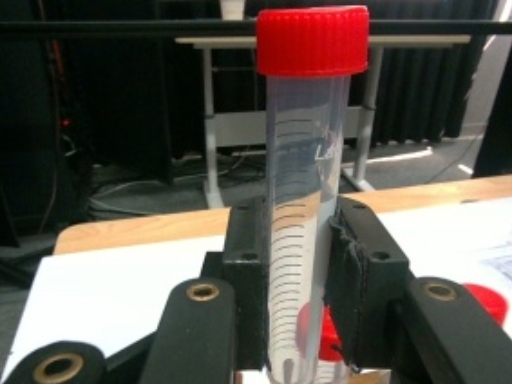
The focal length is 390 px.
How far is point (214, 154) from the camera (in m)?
1.745
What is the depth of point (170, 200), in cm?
185.4
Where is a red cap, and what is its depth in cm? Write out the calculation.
Position in the image: (312, 40)
Edge pixels: (257, 41), (366, 41)
Span in the image = 366 - 257 = 109 px
True span ≈ 1.8 cm
Depth = focal length * true span / span in the image = 390 * 1.8 / 109 = 6.4 cm
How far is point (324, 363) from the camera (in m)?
0.139
